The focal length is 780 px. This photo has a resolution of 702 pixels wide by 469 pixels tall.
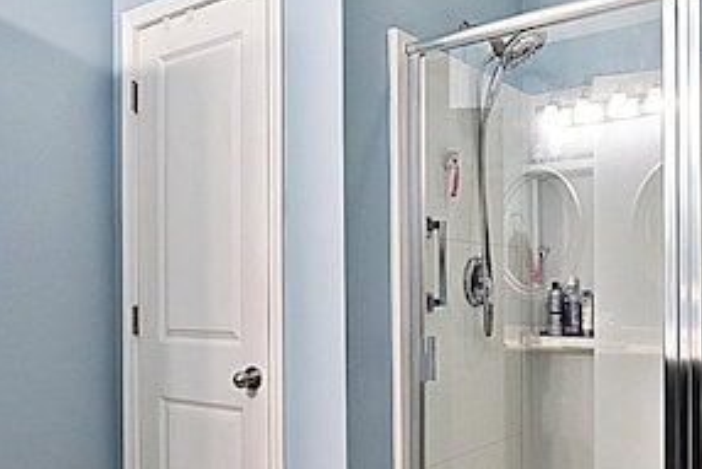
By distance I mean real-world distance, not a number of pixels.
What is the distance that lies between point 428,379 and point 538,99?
0.87 meters

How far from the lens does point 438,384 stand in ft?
7.47

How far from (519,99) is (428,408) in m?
0.94

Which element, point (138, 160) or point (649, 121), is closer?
point (649, 121)

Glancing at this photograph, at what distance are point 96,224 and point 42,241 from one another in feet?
0.67

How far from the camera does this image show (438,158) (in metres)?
2.31

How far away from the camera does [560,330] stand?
2.19 m

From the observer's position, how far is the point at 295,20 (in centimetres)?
220

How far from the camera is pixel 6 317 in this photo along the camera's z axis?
234 centimetres

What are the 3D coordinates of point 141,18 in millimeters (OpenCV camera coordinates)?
(-678, -695, 2626)

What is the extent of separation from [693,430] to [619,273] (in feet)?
1.47

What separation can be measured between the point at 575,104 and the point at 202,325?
128cm

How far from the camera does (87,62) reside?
2.63 metres

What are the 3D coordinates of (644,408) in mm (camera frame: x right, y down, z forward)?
(780, 464, 1994)

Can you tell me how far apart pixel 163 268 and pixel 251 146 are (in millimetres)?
536

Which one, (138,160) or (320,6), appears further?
(138,160)

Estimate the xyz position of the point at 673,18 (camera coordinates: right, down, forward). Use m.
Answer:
(0.76, -0.50, 1.83)

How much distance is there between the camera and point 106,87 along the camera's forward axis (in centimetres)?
268

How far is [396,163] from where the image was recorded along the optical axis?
2268mm

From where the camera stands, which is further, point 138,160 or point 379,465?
point 138,160

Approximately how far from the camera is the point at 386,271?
2256 millimetres
